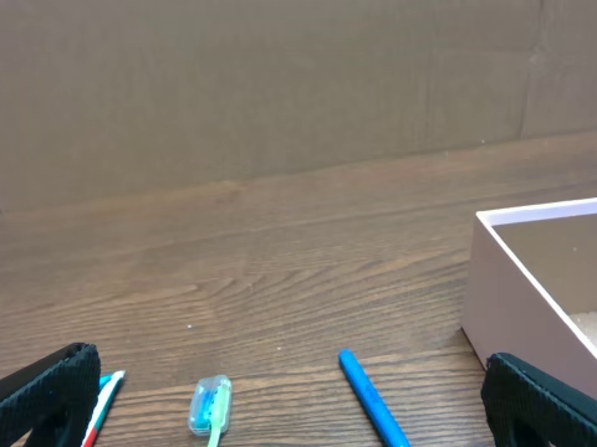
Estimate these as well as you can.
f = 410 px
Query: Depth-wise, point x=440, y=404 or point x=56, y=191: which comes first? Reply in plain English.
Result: Between point x=56, y=191 and point x=440, y=404, the nearer to the camera turns out to be point x=440, y=404.
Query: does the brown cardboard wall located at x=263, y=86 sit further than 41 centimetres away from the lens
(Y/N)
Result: Y
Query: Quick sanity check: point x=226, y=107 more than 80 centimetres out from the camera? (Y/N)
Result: N
